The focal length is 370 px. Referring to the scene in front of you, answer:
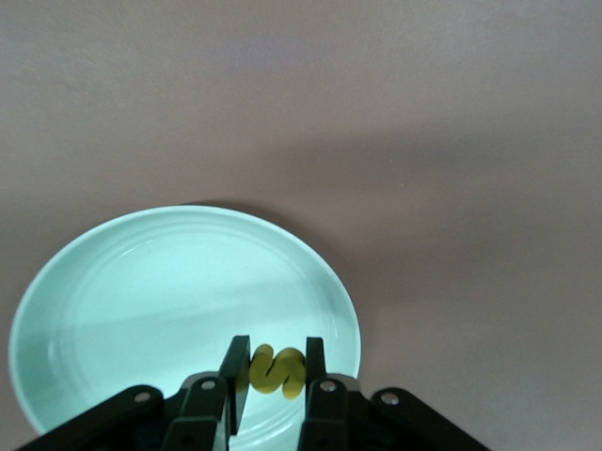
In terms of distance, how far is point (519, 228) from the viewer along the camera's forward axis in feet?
0.803

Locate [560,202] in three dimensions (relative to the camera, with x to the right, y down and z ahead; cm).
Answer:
(17.3, -1.7, 24.3)

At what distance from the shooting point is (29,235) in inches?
8.18

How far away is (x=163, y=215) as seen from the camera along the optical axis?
194 millimetres

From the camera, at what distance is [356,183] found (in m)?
0.222

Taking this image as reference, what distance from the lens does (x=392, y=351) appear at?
0.261 meters

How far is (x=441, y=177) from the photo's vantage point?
228 millimetres

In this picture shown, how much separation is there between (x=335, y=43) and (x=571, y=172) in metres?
0.176

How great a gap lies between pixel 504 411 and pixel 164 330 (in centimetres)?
27.1

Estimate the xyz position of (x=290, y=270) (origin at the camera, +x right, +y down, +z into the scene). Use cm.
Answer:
(-0.8, 2.7, 22.4)

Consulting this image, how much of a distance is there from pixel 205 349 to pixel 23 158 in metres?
0.152

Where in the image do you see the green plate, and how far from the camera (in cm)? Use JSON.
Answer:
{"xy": [142, 283], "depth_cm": 21.9}

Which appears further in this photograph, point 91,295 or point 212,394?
point 91,295

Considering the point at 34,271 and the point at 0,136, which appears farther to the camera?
the point at 34,271

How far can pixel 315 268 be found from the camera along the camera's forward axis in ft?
0.701

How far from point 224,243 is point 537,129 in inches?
8.15

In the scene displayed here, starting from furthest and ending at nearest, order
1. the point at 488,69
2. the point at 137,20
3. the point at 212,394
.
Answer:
the point at 488,69 > the point at 137,20 > the point at 212,394

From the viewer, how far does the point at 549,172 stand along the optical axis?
236 millimetres
